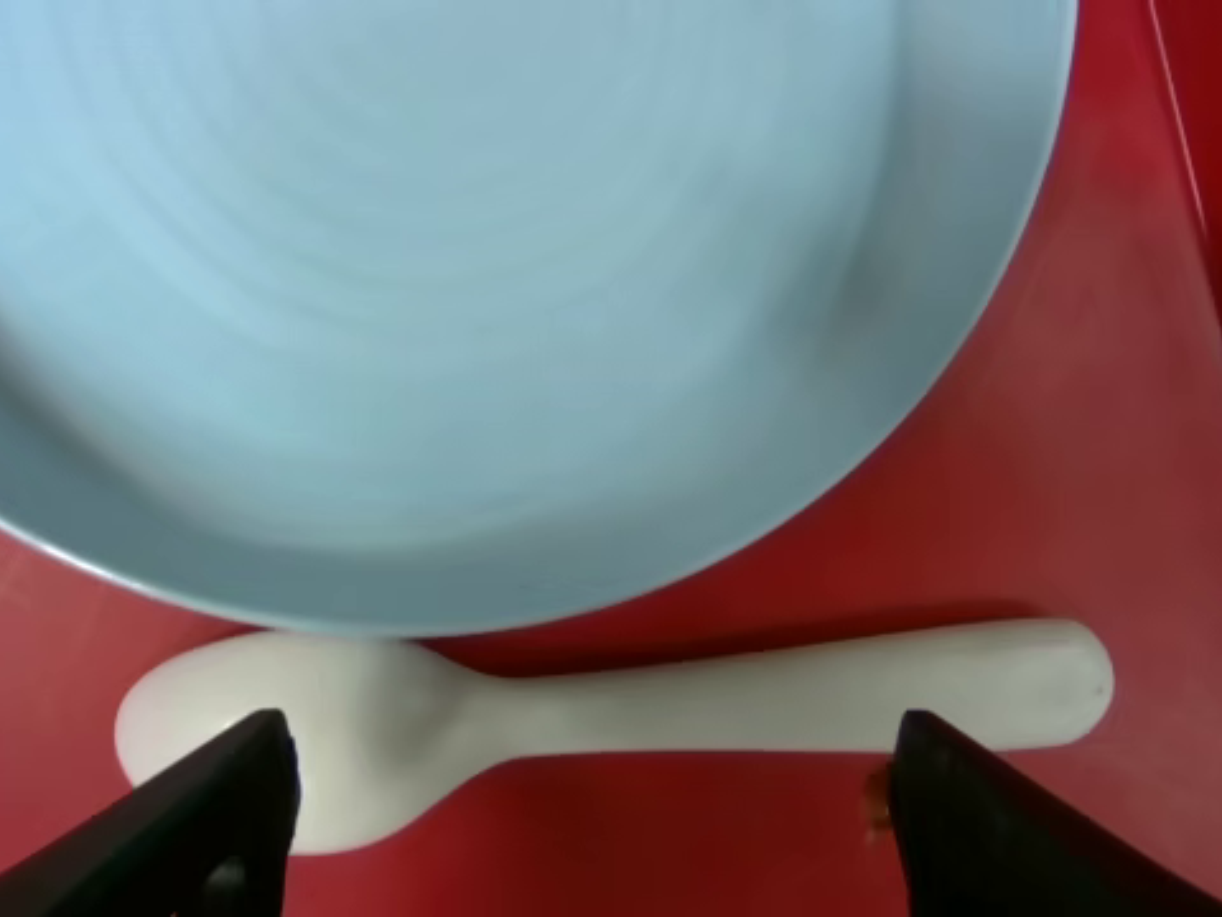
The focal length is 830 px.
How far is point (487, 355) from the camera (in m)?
0.127
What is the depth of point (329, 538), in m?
0.120
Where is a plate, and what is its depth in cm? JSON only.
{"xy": [388, 309], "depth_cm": 12.4}
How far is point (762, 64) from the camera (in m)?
0.129
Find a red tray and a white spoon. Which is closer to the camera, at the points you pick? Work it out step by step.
Red tray: at (1141, 480), depth ≈ 14.7 cm
White spoon: at (406, 724), depth ≈ 12.3 cm
Compare the depths: 12.3 < 14.7
Closer to the camera: white spoon
